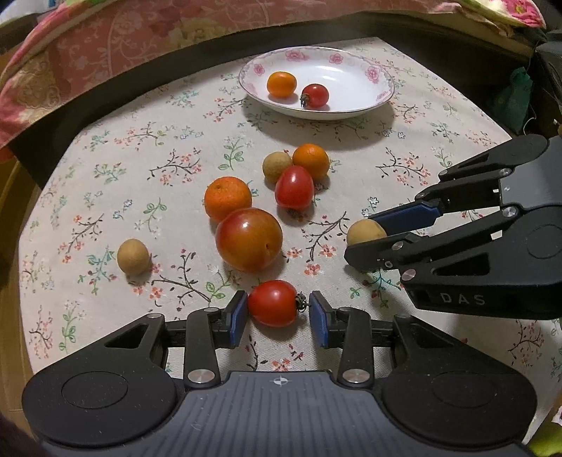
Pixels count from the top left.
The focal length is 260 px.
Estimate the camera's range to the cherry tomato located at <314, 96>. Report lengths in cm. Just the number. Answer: 24.5
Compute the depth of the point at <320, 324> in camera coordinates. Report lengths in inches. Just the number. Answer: 4.5
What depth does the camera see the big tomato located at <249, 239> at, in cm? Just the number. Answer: 15.3
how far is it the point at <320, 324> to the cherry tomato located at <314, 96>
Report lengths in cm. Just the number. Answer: 22.9
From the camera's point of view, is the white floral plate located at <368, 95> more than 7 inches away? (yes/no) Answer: yes
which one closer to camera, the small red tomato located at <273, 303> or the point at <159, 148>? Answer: small red tomato located at <273, 303>
